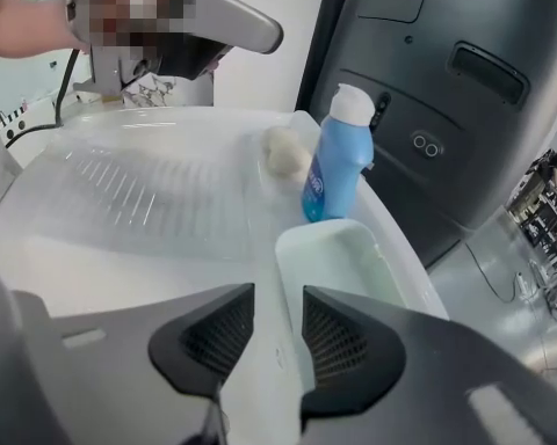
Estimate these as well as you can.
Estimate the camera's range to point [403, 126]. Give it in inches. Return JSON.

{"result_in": 10.0}

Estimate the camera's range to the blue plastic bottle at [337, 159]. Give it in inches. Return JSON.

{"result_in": 4.5}

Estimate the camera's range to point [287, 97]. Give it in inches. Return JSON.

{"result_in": 17.0}

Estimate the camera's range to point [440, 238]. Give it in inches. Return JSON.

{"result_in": 11.0}

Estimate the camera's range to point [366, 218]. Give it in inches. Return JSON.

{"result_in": 6.0}

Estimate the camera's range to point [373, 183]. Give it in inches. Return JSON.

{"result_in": 14.1}

